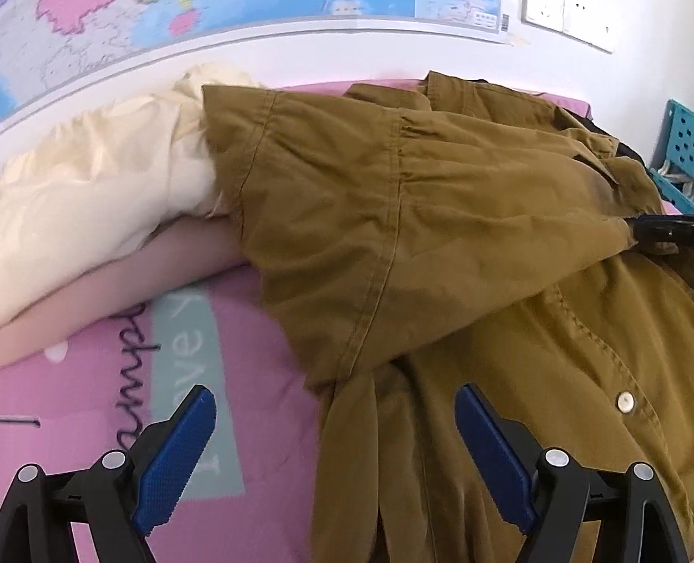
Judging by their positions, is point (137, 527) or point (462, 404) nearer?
point (137, 527)

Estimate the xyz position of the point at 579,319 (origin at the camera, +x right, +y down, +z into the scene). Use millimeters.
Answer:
(160, 24, 195)

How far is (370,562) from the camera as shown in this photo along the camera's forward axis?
0.106 meters

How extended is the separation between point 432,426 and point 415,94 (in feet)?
0.978

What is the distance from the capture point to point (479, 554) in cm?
10.0

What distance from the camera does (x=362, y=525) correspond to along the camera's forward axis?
0.113 m

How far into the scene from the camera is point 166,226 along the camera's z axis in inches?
7.84

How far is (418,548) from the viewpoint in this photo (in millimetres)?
105

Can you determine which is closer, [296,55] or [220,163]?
[220,163]

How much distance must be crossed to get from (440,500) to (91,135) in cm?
34.8

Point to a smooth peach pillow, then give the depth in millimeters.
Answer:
(123, 294), 194 millimeters

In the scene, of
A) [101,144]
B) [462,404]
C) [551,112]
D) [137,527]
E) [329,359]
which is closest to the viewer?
[137,527]

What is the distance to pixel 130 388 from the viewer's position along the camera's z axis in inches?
6.71

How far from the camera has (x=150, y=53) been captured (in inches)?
10.71

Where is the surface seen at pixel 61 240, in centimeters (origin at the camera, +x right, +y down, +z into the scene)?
(-17.8, -2.9, 15.9)

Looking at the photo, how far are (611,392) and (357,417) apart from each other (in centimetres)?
15.5

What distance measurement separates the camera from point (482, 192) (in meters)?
0.220

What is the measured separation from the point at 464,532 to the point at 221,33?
46.4cm
